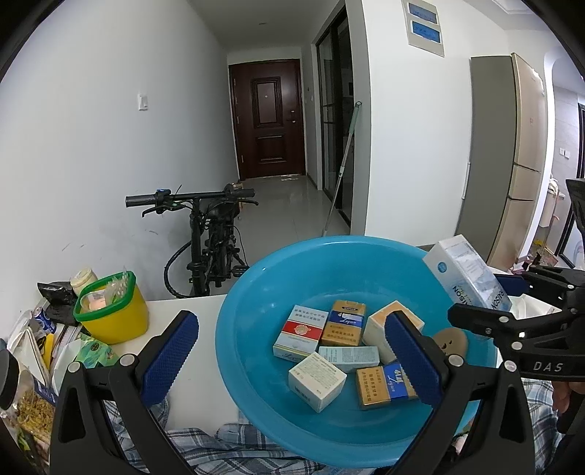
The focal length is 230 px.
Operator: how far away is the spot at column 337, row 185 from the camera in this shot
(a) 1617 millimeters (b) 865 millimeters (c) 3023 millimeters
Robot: (a) 1617 millimeters
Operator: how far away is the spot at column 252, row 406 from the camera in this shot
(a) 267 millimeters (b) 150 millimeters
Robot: (b) 150 millimeters
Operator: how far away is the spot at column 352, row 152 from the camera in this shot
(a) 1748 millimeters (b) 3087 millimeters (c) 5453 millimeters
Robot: (a) 1748 millimeters
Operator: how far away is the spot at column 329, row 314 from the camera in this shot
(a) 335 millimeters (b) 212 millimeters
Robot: (a) 335 millimeters
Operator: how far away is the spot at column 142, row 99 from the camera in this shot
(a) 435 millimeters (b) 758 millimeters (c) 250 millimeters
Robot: (b) 758 millimeters
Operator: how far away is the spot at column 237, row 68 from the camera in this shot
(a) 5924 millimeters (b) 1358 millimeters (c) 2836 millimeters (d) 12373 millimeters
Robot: (c) 2836 millimeters
